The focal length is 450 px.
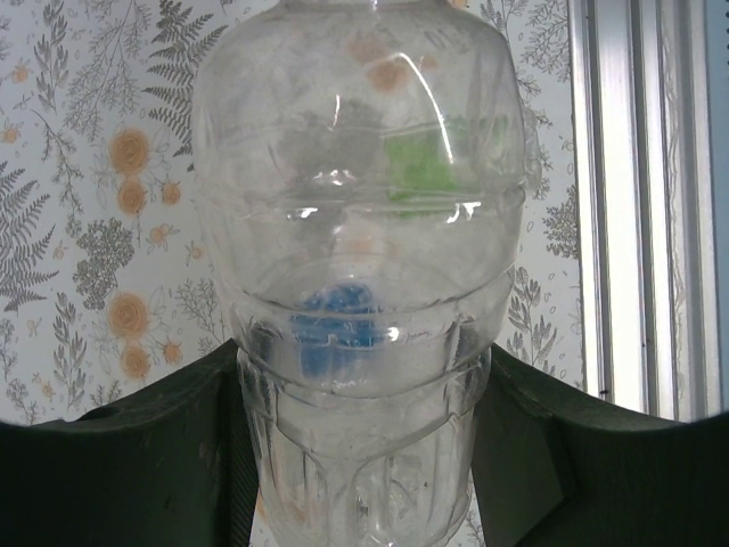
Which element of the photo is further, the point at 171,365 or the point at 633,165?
the point at 171,365

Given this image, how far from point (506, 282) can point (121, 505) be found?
31.1 cm

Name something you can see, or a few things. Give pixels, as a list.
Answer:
- plain clear bottle (359, 228)

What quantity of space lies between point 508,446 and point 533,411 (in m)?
0.017

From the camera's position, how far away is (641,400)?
0.321 meters

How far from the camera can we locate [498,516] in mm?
97

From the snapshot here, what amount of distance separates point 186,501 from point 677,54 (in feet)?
1.316

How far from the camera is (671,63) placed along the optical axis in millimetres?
316

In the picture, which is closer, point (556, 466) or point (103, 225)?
point (556, 466)

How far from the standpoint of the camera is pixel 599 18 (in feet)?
1.066

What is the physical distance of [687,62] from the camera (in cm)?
31.4

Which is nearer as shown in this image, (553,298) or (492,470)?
(492,470)

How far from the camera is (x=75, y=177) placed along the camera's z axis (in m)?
0.408

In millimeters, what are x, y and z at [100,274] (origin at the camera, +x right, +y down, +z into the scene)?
(-236, 0, 403)

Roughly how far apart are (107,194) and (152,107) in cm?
8.8

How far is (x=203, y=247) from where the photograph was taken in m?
0.384

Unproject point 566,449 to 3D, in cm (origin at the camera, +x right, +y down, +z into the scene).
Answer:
(2.9, 2.4, 6.2)

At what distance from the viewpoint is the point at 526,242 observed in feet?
1.096
